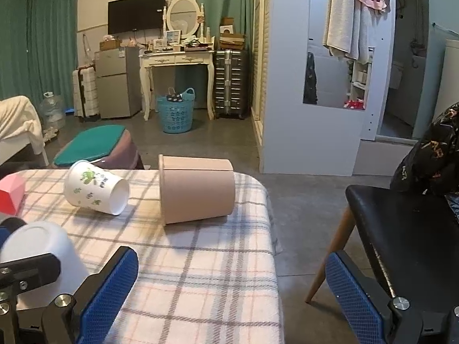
If the photo were rotated 180 degrees, would the white cup at 92,187 be to the left or right of the tan cup at 196,187?
=> Right
Is it accurate to tell a viewer of this photo that the tan cup at 196,187 sits on the right side of the white cup at 92,187?
=> Yes
